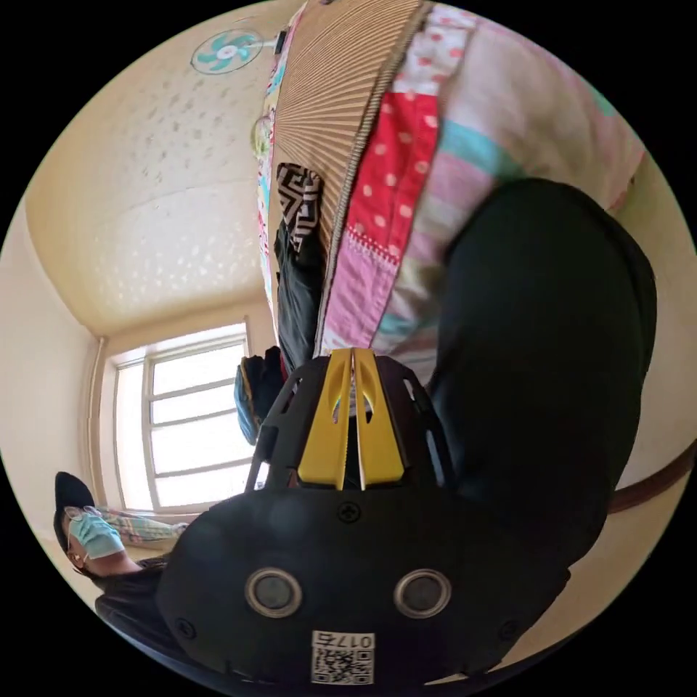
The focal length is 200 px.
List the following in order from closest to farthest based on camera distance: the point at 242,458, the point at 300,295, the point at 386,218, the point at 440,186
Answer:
the point at 440,186, the point at 386,218, the point at 300,295, the point at 242,458

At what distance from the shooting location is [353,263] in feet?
0.583

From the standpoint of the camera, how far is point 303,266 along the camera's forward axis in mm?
232

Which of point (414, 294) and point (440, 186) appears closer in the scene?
point (440, 186)

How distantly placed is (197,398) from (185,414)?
0.236 m

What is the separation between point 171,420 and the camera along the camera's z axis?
5.524 feet

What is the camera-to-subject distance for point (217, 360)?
2084 millimetres

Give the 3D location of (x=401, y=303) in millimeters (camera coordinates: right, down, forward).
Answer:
(49, -48, 178)

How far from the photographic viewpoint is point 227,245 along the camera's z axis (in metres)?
1.501

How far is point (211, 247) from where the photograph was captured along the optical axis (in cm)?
145.0

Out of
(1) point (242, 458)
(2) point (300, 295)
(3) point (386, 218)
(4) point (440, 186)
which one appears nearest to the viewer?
(4) point (440, 186)

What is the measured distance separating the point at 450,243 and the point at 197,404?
8.219ft

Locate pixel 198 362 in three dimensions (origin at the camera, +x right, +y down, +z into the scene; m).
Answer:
(-1.759, 0.079, 2.015)

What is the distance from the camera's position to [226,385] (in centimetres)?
198.1

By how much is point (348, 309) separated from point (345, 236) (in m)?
0.081

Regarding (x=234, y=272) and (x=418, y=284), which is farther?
(x=234, y=272)

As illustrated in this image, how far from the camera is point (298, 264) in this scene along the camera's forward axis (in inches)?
9.15

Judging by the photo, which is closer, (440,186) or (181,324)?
(440,186)

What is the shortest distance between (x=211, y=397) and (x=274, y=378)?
63.61 inches

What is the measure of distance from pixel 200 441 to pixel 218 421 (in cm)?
31.3

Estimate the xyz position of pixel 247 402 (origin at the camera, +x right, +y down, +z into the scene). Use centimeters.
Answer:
(-42.4, 19.7, 78.7)

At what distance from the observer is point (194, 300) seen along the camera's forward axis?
1.857 metres

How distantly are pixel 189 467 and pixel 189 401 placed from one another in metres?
0.728
